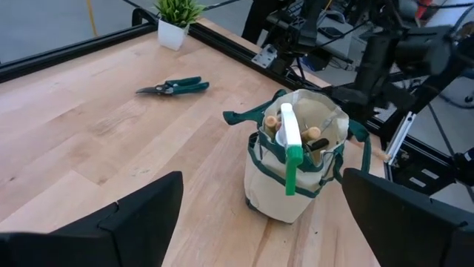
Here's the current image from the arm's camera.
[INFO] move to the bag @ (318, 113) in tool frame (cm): right 13; down 5; forward 32
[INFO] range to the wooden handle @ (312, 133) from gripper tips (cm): 23
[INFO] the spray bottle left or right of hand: right
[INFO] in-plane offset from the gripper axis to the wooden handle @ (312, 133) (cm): right 9; down 5
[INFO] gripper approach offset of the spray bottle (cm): 13
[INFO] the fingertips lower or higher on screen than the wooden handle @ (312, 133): lower
